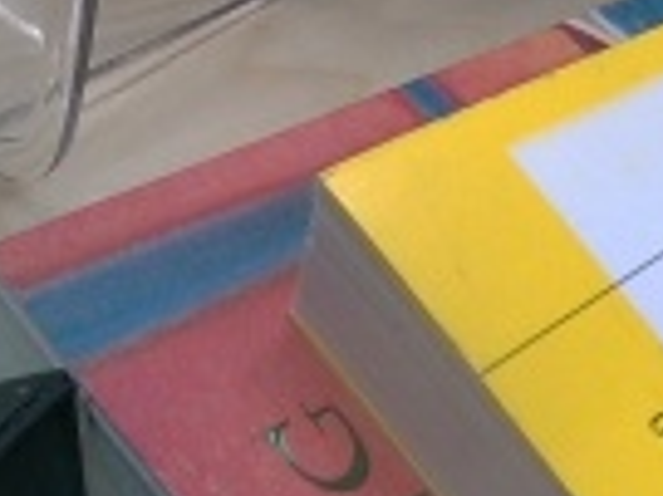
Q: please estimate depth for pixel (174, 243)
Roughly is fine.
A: 0.11 m
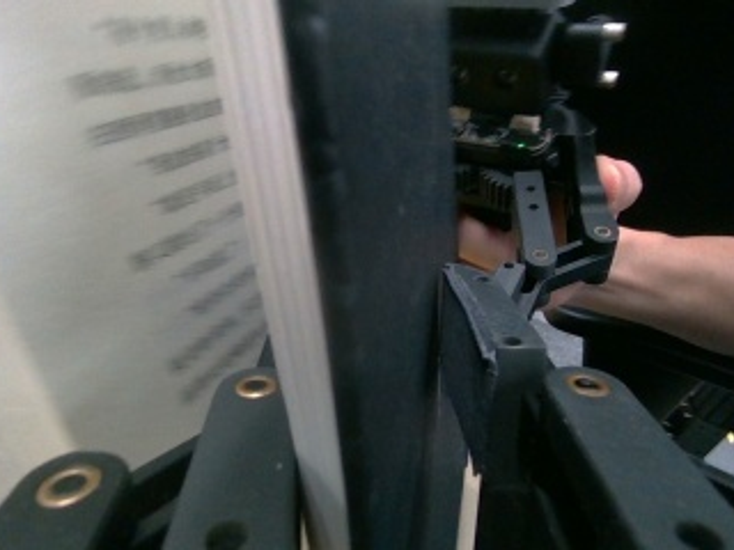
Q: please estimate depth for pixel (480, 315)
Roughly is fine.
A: 0.09 m
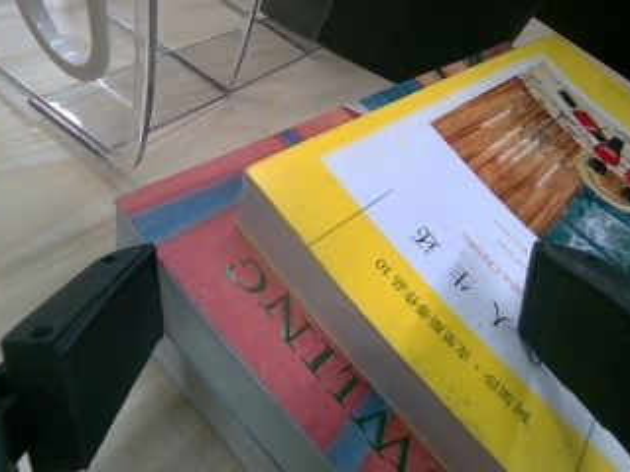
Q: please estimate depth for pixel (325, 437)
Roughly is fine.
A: 0.08 m
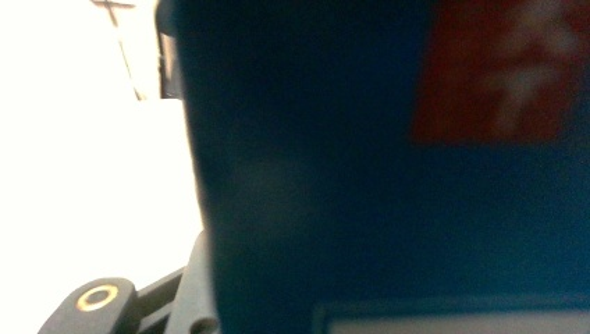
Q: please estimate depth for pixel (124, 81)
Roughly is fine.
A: 1.38 m
